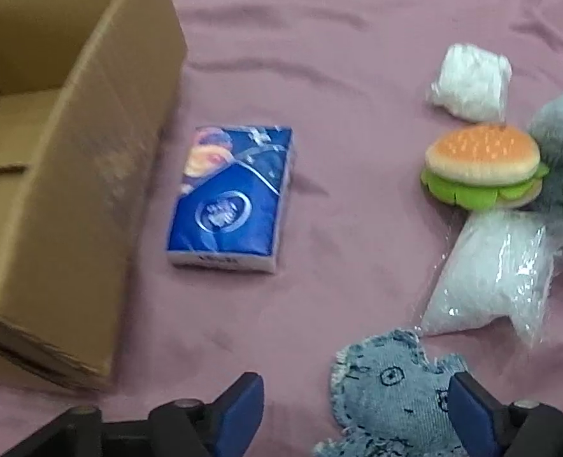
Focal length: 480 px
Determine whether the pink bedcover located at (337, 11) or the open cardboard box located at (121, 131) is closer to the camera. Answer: The open cardboard box.
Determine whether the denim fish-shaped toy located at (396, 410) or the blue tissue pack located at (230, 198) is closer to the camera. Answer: The denim fish-shaped toy.
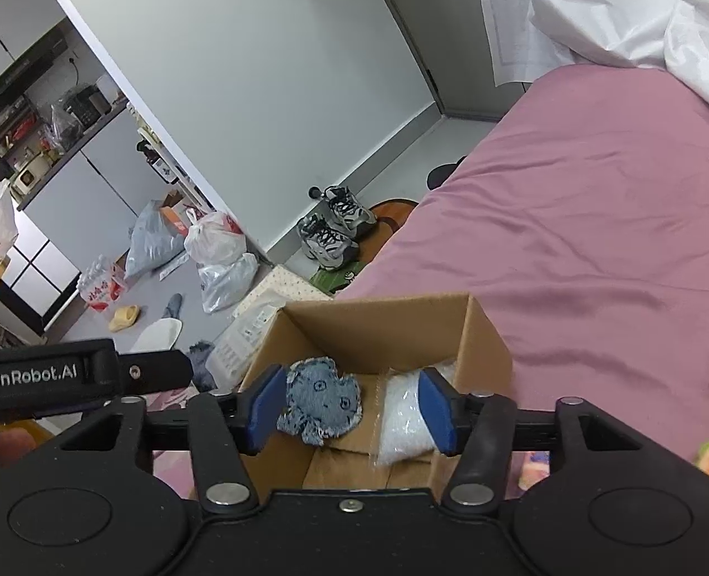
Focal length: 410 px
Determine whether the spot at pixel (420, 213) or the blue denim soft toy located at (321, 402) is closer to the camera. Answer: The blue denim soft toy located at (321, 402).
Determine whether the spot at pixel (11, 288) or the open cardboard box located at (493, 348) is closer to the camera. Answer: The open cardboard box located at (493, 348).
